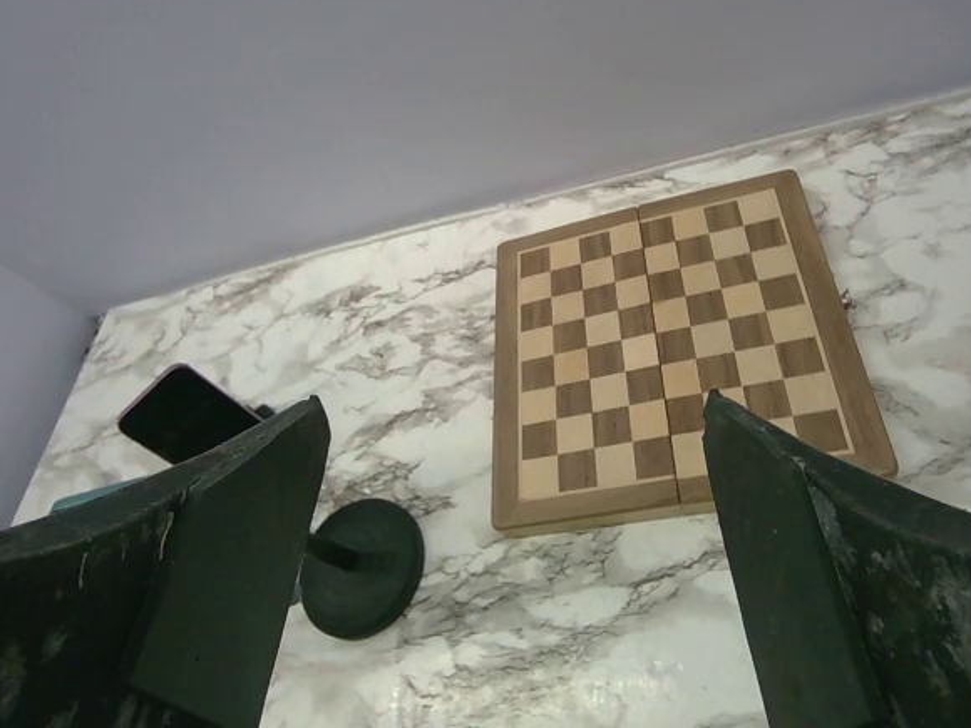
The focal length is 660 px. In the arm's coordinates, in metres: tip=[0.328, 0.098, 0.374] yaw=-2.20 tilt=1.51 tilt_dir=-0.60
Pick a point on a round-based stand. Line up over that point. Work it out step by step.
Round-based stand: at (362, 568)
Spot straight below the gripper: (720, 671)
Gap right in the image: about -0.270 m
Gap up in the image: about 0.089 m
Image right, in the arm's axes = (cos(yaw), sin(yaw)) = (cos(-2.20), sin(-2.20)) = (-0.589, -0.808)
Image up, in the arm's axes = (-sin(yaw), cos(yaw)) = (0.808, -0.589)
Move = gap right * image right + gap up * image up = -0.270 * (-0.589, -0.808) + 0.089 * (0.808, -0.589) = (0.231, 0.166) m
New position = tip + move = (0.328, 0.098) + (0.231, 0.166) = (0.559, 0.264) m
Length of the move = sqrt(0.231^2 + 0.166^2) = 0.284 m
Lined up before the move (within 0.02 m)? 0.284 >= 0.02, so no
